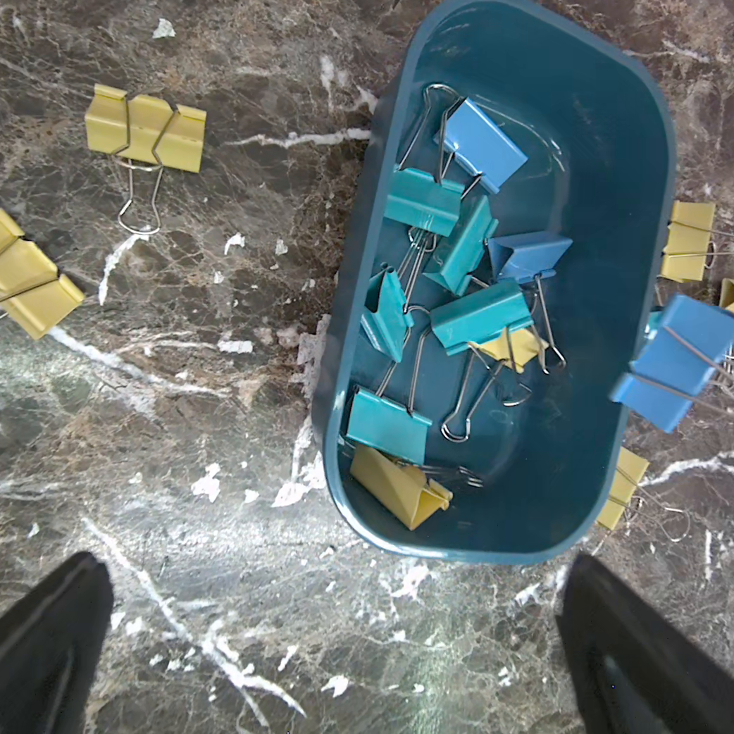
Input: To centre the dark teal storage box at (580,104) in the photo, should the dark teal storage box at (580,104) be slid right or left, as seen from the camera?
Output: left
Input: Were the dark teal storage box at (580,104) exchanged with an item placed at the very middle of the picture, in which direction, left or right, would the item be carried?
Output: right
